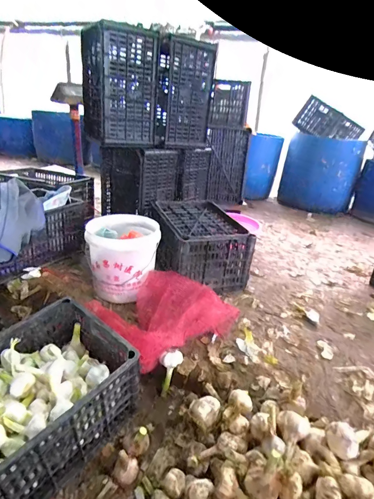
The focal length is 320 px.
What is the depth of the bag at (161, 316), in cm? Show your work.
Edges: (85, 305), (238, 315)
True size ≈ 48.5 cm
Size in pixels = √((238 - 85)² + (315 - 305)²) = 153 px
Depth = focal length · true size / size in pixels = 320 · 48.5 / 153 = 101.4 cm
